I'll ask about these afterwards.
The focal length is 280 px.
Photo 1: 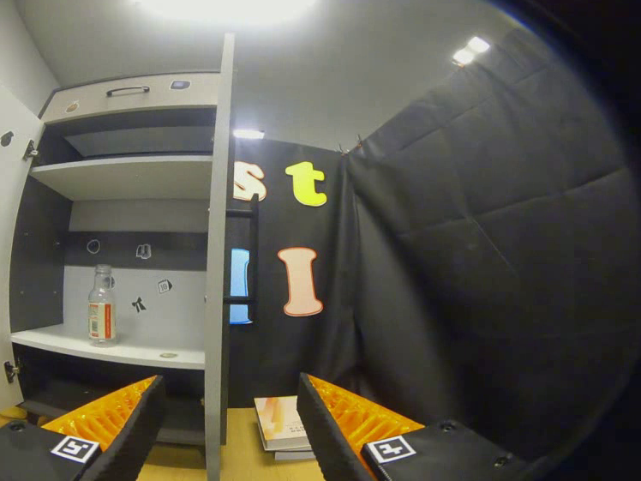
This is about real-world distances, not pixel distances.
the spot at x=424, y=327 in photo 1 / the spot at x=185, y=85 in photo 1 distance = 1121 mm.
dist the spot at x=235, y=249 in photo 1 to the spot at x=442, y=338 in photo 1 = 845 mm.
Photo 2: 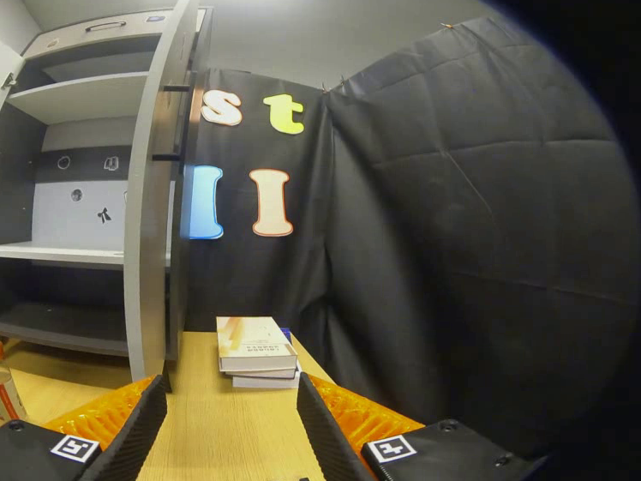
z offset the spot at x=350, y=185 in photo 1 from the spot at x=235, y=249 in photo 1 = 403 mm.
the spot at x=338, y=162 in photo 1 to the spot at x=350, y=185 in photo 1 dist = 182 mm.
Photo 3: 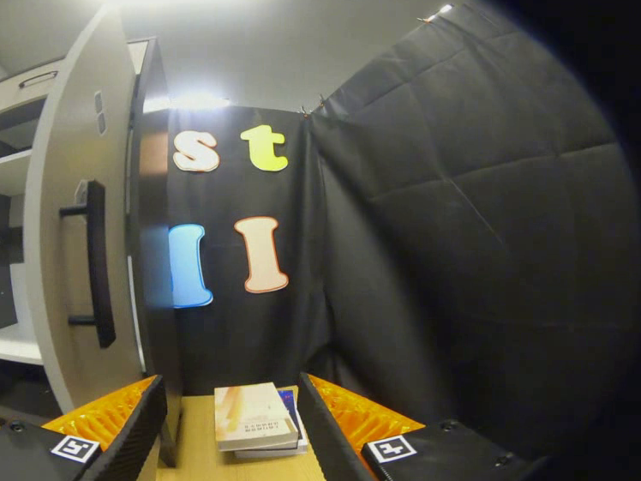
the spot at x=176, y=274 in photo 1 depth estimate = 726 mm.
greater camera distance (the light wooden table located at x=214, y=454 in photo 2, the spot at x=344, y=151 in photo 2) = The spot at x=344, y=151 in photo 2.
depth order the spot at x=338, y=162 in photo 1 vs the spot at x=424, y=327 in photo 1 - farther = The spot at x=338, y=162 in photo 1.
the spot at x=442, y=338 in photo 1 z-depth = 811 mm.
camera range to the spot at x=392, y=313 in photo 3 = 849 mm.
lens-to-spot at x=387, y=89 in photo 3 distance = 805 mm.
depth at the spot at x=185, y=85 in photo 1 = 554 mm.
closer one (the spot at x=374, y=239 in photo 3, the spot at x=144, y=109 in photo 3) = The spot at x=144, y=109 in photo 3.
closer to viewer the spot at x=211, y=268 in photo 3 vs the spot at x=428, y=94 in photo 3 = The spot at x=428, y=94 in photo 3.
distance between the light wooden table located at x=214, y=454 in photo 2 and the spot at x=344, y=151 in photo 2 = 1290 mm.
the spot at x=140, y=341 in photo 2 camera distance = 219 mm.
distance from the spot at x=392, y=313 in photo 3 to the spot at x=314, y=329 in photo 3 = 362 mm.
